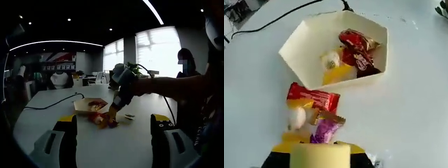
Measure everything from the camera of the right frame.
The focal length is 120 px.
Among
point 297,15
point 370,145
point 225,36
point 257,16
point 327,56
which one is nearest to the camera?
point 370,145

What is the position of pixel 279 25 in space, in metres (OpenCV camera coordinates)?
(-0.175, -0.193, 0.321)

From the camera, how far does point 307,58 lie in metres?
0.224

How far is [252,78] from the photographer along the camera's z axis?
0.741 ft

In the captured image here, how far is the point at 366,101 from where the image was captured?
175 mm

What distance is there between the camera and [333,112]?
16.3 centimetres

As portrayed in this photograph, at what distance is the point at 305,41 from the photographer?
24.3 centimetres

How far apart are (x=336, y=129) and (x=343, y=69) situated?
8.4 cm

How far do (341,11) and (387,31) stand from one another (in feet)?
0.402

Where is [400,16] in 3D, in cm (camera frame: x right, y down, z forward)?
(20.4, -20.1, 28.0)

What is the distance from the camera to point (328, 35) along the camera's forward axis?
0.248 metres

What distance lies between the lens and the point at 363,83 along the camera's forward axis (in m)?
0.186

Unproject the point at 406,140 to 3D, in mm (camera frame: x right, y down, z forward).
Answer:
(106, 78, 138)

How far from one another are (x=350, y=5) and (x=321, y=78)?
29.2 cm

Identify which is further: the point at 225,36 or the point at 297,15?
the point at 225,36

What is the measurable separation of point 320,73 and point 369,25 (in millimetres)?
144

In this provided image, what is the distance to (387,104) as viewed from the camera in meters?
0.168

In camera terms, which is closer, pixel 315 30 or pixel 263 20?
pixel 315 30

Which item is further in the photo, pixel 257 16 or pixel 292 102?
pixel 257 16

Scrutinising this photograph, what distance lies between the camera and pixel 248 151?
0.472ft

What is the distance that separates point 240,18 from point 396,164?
15.656 feet

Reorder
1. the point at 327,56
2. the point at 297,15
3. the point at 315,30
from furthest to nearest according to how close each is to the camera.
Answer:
1. the point at 297,15
2. the point at 315,30
3. the point at 327,56
